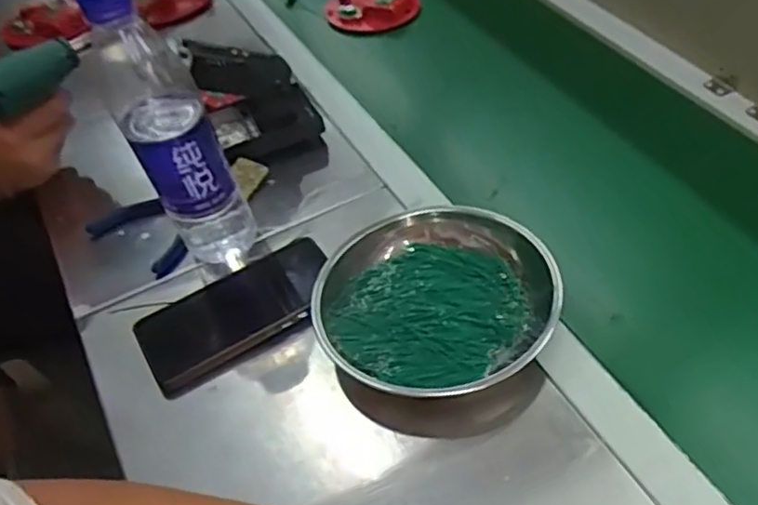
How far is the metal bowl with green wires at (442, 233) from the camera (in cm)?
50.5
